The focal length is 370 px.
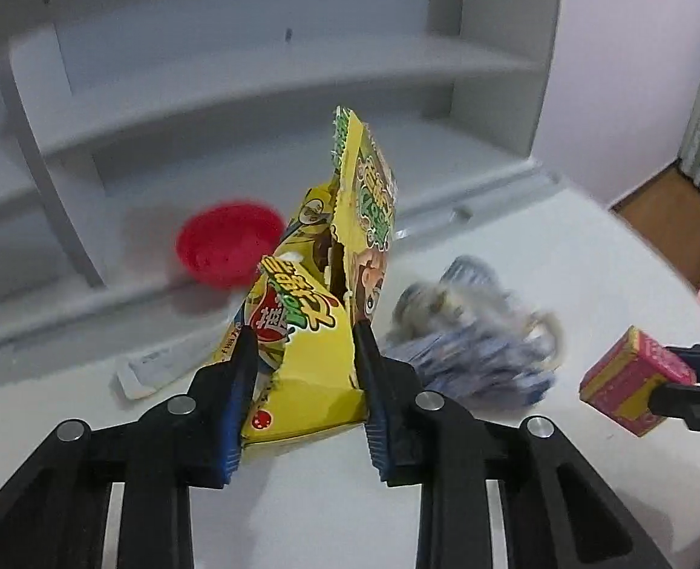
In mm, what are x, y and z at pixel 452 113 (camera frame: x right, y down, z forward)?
(159, -245, 494)

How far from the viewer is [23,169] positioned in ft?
0.605

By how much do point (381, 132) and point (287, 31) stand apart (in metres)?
0.177

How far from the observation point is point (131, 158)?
32.0 centimetres

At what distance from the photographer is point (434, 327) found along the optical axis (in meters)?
0.202

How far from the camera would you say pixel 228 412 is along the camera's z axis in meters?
0.079

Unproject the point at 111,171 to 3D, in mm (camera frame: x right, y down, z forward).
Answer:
(-246, -114, 315)

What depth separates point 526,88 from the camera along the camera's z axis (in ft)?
1.198

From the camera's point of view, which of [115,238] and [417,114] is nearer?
[115,238]

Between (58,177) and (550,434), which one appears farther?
(58,177)

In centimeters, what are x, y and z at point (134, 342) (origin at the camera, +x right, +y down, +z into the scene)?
(-14.6, 4.4, 22.3)

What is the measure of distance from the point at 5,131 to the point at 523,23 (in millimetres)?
571

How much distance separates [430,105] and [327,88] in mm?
294

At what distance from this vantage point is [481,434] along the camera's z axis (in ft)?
0.244

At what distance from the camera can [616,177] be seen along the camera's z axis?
3.906 ft

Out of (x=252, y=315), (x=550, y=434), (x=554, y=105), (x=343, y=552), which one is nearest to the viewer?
(x=550, y=434)

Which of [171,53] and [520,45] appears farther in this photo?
[520,45]

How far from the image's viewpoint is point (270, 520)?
0.531ft

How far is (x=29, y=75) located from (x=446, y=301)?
291 millimetres

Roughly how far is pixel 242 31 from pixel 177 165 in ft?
0.522

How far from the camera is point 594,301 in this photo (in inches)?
10.62

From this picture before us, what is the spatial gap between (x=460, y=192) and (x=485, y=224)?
5.0 cm

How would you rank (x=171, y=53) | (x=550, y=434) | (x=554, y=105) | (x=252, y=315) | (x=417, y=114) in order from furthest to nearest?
1. (x=554, y=105)
2. (x=417, y=114)
3. (x=171, y=53)
4. (x=252, y=315)
5. (x=550, y=434)
